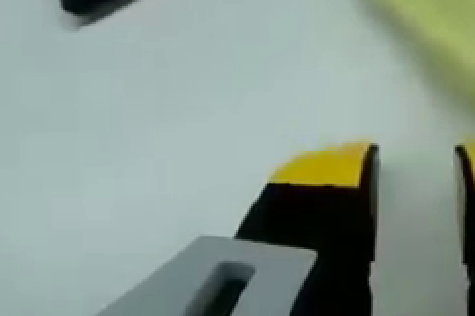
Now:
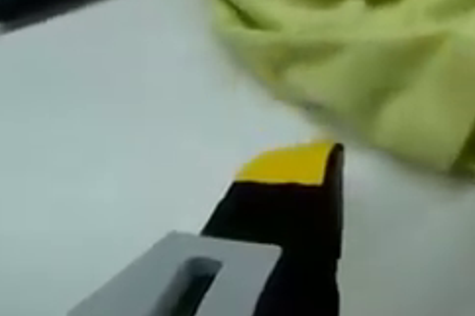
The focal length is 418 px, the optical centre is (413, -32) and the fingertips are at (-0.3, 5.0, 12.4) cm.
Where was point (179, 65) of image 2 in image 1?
[308, 10]
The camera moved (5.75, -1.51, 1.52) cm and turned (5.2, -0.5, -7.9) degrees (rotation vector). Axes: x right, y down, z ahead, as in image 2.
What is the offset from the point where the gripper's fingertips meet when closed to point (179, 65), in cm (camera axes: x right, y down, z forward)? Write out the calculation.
In image 1: (308, 10)
Lens distortion: too large to triangulate
Estimated depth ≈ 15.0 cm
Right of the camera ≈ -9.7 cm
Down from the camera ≈ 4.0 cm
From the fingertips = (right, down, depth) - fingertips = (-9.7, 4.0, 15.0) - (-0.3, 5.0, 12.4) = (-9.4, -1.0, 2.6) cm
Would the fingertips close on that exact spot? no
